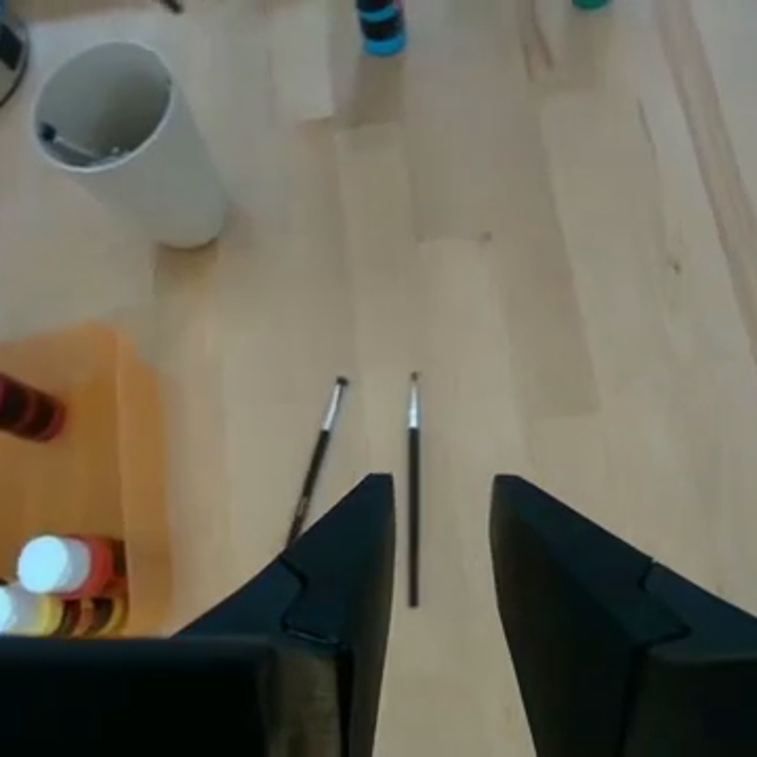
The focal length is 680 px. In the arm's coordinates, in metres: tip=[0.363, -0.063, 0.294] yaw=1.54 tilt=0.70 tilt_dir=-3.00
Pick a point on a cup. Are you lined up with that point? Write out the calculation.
Cup: pixel (114, 127)
Spot straight below the gripper: (471, 591)
Error right in the image: about -0.202 m
Error up in the image: about 0.269 m
Image right, in the arm's axes = (cos(yaw), sin(yaw)) = (cos(1.54), sin(1.54)) = (0.031, 1.000)
Image up, in the arm's axes = (-sin(yaw), cos(yaw)) = (-1.000, 0.031)
Move = error right * image right + error up * image up = -0.202 * (0.031, 1.000) + 0.269 * (-1.000, 0.031) = (-0.275, -0.194) m
New position = tip + move = (0.363, -0.063) + (-0.275, -0.194) = (0.088, -0.257) m
Distance to move = sqrt((-0.275)^2 + (-0.194)^2) = 0.337 m
Lined up (within 0.02 m)? 0.337 >= 0.02, so no
